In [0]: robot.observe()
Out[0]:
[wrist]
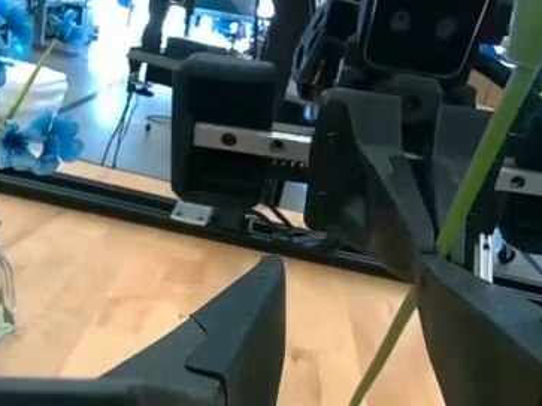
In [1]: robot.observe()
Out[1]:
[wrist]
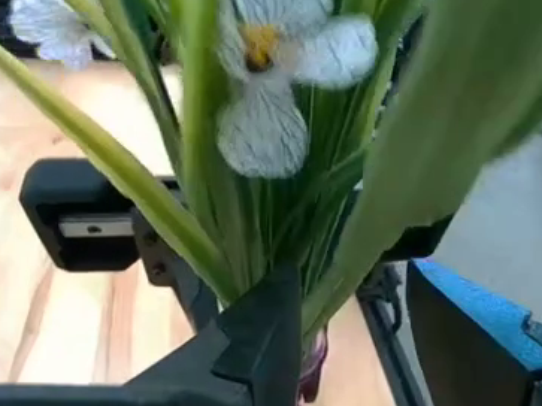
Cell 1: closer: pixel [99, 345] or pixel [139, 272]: pixel [99, 345]
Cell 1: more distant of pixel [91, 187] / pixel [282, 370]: pixel [91, 187]
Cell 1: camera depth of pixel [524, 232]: 2075 mm
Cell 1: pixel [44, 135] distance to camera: 540 mm
